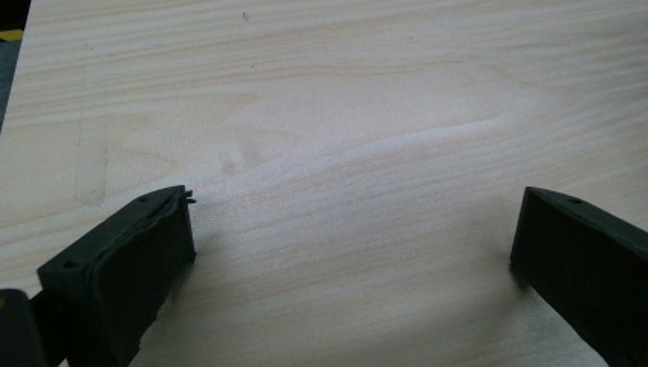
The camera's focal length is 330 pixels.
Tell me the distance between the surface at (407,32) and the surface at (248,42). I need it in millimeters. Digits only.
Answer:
69
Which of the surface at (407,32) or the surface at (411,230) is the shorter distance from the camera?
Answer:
surface at (411,230)
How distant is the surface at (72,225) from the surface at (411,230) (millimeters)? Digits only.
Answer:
111
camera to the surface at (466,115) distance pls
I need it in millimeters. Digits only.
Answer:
127
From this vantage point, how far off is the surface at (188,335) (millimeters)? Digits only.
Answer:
95
